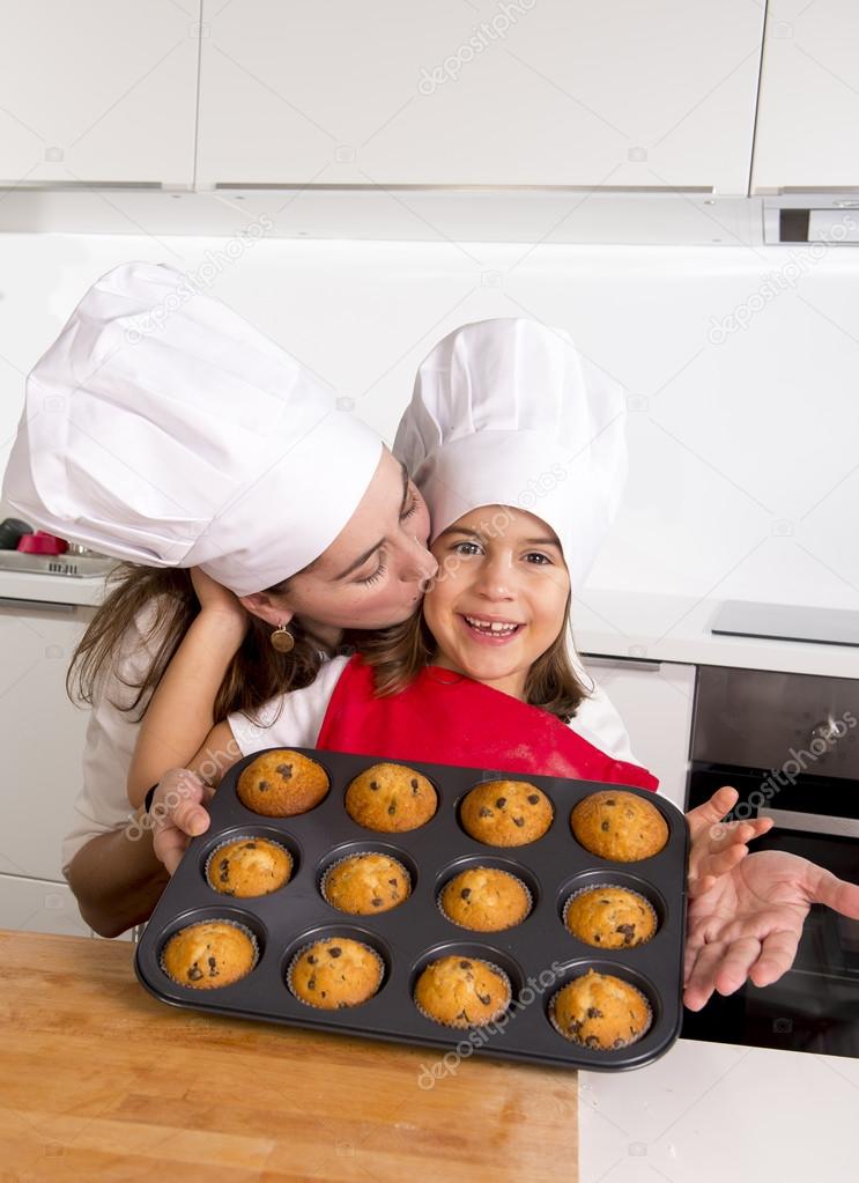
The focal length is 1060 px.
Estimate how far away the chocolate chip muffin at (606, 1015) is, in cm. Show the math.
Endpoints: (548, 1009), (651, 1009)
Actual size ≈ 8.0 cm
Size in the image = 651 - 548 = 103 px
Distance = focal length × actual size / size in the image = 1060 × 8.0 / 103 = 82.3 cm
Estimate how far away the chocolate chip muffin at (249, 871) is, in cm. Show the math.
Endpoints: (205, 866), (294, 866)
Actual size ≈ 8.1 cm
Size in the image = 294 - 205 = 89 px
Distance = focal length × actual size / size in the image = 1060 × 8.1 / 89 = 96.5 cm
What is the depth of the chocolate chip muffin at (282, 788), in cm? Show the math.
Endpoints: (236, 785), (329, 785)
Actual size ≈ 9.4 cm
Size in the image = 329 - 236 = 93 px
Distance = focal length × actual size / size in the image = 1060 × 9.4 / 93 = 107.1 cm
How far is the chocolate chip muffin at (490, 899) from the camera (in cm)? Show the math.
Endpoints: (438, 899), (532, 899)
Actual size ≈ 8.6 cm
Size in the image = 532 - 438 = 94 px
Distance = focal length × actual size / size in the image = 1060 × 8.6 / 94 = 97.0 cm
